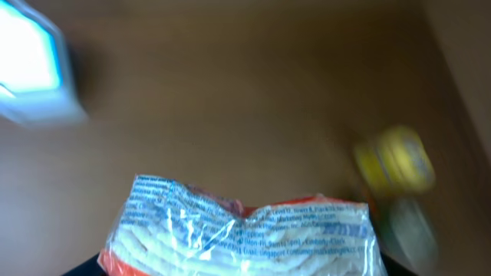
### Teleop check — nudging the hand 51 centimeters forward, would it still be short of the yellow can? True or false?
False

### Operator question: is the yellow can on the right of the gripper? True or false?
True

